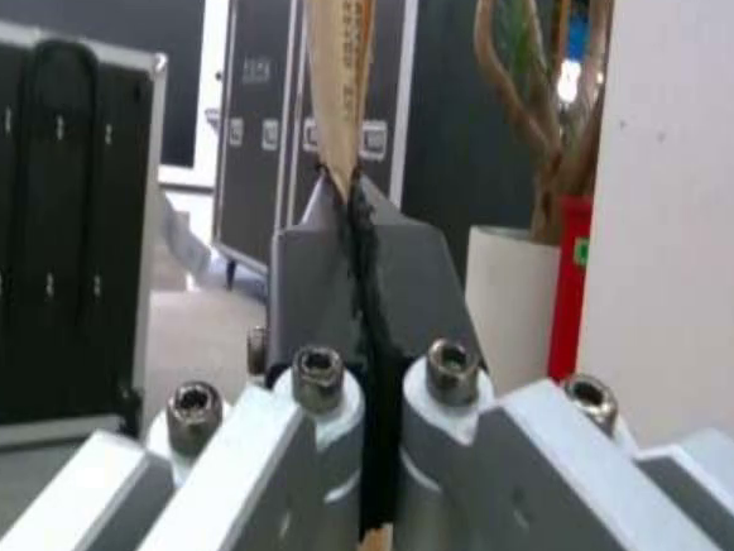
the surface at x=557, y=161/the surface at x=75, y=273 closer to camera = surface at x=75, y=273
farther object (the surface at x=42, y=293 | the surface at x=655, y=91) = surface at x=42, y=293
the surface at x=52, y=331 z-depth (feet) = 4.0
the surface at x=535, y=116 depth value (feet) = 5.3
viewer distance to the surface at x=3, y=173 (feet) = 3.6
